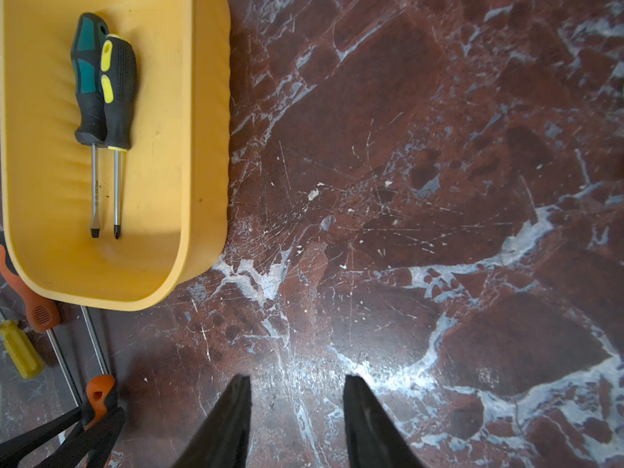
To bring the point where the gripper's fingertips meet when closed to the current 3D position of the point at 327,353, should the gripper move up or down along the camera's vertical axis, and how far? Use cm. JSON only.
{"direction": "down", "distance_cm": 3.2}

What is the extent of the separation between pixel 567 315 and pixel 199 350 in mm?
259

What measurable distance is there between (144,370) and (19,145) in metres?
0.200

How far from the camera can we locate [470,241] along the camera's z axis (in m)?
0.175

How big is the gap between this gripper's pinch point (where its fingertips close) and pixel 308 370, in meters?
0.115

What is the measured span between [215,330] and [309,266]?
0.098 metres

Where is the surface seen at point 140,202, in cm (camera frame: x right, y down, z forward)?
(-15.4, -2.6, 22.6)

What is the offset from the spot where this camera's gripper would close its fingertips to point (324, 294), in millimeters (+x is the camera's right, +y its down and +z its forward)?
(14, -10, 101)

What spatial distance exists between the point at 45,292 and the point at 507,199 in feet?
1.026

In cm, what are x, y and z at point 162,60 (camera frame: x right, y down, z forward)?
(-12.8, -13.8, 21.7)

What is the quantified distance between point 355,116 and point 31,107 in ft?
0.813

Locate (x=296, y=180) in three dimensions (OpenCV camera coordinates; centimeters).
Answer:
(-1.2, -3.8, 19.8)

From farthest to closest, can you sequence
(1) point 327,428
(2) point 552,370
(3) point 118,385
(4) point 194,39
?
(3) point 118,385, (1) point 327,428, (2) point 552,370, (4) point 194,39

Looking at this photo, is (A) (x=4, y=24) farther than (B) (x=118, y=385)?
No

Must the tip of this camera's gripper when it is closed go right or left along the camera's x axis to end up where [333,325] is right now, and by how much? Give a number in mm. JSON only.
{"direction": "right", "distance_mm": 21}

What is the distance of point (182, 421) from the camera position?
0.228m

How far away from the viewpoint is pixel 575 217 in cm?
16.3

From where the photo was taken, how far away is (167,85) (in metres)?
0.216

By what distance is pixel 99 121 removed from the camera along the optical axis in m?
0.216

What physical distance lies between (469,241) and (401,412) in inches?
4.64

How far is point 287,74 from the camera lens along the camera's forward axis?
0.648 feet

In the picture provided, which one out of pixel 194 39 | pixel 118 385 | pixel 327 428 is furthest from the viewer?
pixel 118 385

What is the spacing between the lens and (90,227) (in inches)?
8.98

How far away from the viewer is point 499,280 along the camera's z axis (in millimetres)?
172

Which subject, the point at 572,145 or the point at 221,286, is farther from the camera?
the point at 221,286

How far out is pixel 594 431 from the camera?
163mm
